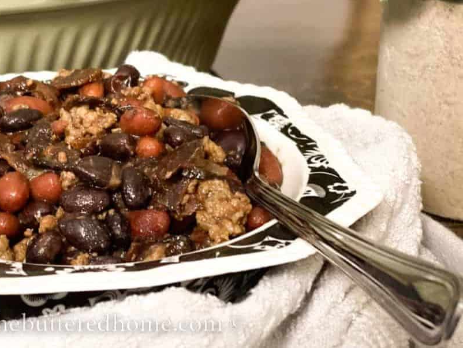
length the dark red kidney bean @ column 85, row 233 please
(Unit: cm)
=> 1.8
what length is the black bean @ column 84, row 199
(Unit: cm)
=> 1.7
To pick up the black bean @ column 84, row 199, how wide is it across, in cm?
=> 0.9
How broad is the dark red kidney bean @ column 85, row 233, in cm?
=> 1.1
